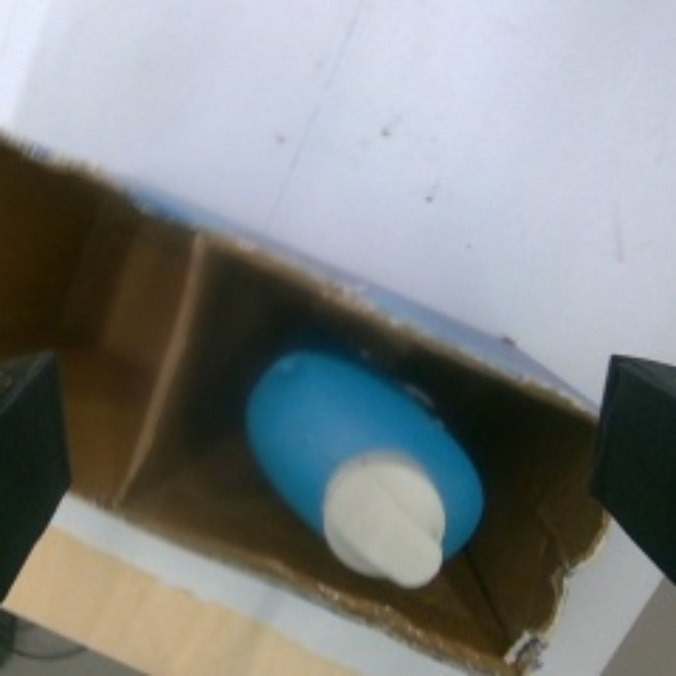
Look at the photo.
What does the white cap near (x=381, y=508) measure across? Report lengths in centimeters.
3.2 cm or so.
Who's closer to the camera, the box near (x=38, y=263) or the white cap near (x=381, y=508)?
Looks like the white cap.
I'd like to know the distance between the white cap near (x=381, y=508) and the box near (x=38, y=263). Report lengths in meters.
~0.224 m
